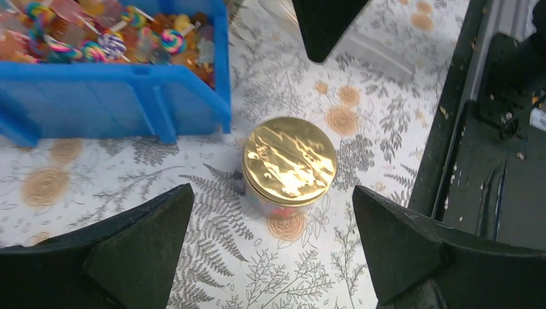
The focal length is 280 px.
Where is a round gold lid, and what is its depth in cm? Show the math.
Pixel: (289, 161)
Edge pixels: (248, 140), (331, 182)
Span in pixels = √((331 − 248)² + (182 − 140)²) = 93 px
Physical span ≈ 8.1 cm
Depth = focal length × physical span / span in pixels = 280 × 8.1 / 93 = 24.4 cm
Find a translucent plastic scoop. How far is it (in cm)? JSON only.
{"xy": [366, 48], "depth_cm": 40.8}
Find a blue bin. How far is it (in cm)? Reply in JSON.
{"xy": [78, 100], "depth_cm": 22.6}
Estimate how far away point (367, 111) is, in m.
0.36
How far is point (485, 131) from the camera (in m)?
0.37
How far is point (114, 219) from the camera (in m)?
0.10
